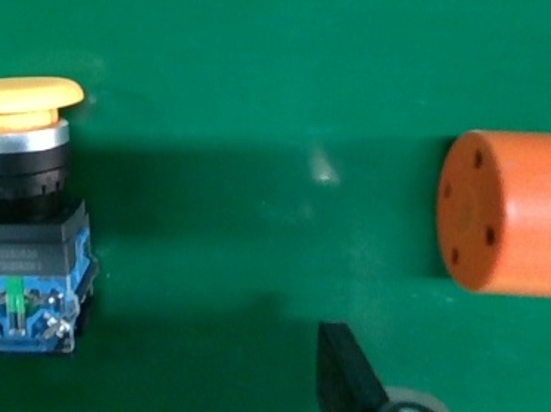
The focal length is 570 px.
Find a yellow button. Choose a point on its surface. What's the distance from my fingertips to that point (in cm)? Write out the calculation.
Where the fingertips would meet: pixel (155, 336), depth ≈ 16.4 cm
Yellow button: pixel (22, 104), depth ≈ 15.7 cm
Forward = object depth - fingertip depth = 15.7 - 16.4 = -0.7 cm
Right of the fingertips ≈ -3.6 cm
Down from the fingertips ≈ -6.6 cm
Distance = √(forward² + right² + down²) = √((-0.7)² + (-3.6)² + (-6.6)²) = 7.6 cm
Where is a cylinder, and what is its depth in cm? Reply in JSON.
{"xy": [545, 214], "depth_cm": 13.5}
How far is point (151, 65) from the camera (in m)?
0.174
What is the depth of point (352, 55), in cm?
17.2
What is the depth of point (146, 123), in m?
0.176
